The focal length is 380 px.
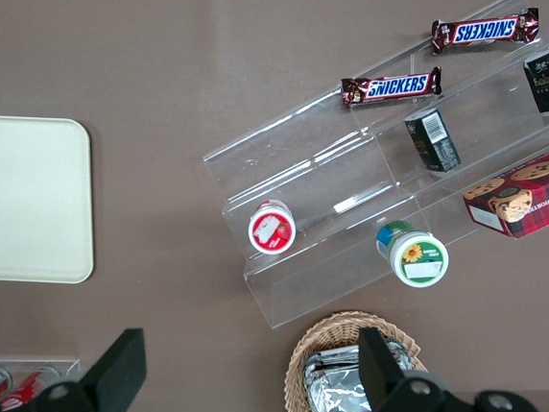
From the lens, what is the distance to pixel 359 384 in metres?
0.542

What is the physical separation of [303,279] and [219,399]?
0.258m

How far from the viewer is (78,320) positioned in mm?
627

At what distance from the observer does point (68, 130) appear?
1.860 ft

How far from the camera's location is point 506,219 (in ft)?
1.166

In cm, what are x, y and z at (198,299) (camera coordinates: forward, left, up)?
(61.3, 12.2, -14.9)

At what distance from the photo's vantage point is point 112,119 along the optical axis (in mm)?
565

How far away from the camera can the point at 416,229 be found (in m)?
0.371

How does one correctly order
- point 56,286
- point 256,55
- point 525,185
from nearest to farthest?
point 525,185 < point 256,55 < point 56,286

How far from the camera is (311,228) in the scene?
0.580 meters

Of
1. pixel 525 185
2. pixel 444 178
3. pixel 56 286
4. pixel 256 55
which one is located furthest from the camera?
pixel 56 286

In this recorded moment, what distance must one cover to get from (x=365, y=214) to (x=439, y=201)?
121mm

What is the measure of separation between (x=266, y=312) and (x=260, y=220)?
14.9cm

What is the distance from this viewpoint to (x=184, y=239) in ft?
1.951

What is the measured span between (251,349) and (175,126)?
374 millimetres

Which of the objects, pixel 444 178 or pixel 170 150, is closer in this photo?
pixel 444 178

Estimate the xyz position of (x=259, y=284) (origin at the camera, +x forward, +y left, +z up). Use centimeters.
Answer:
(57.9, 2.2, -11.9)

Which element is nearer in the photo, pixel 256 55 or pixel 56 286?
pixel 256 55

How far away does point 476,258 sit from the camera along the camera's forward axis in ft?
1.920

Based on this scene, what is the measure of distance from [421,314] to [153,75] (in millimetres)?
550

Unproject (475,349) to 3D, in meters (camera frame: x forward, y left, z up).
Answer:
(0.617, -0.324, -0.231)

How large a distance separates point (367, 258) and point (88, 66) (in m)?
0.486
